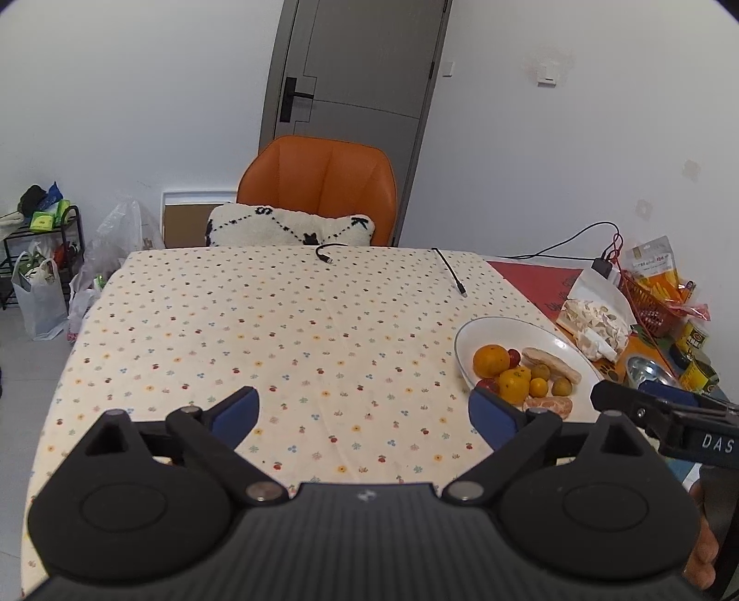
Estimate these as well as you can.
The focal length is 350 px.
The spot at pixel (x=338, y=326) appears at a camera distance of forty-three centimetres.
Relative to the camera, the spot at pixel (x=361, y=70) sits at a depth of one hundred forty-six centimetres.
The spot at pixel (x=572, y=495) sits five centimetres from the camera.
